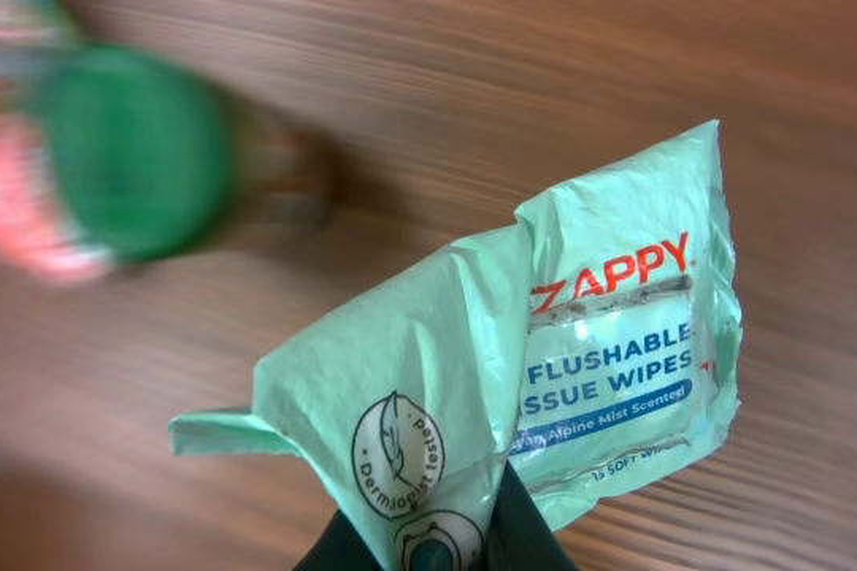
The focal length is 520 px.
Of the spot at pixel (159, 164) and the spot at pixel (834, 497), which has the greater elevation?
The spot at pixel (159, 164).
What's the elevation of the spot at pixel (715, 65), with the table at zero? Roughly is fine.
About 0 cm.
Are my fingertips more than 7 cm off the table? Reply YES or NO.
YES.
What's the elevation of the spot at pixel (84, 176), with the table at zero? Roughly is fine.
About 8 cm.
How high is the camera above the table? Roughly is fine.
About 22 cm.
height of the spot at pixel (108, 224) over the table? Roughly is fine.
About 8 cm.
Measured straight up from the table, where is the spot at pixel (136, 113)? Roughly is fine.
About 8 cm.
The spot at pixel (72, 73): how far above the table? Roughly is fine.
About 9 cm.
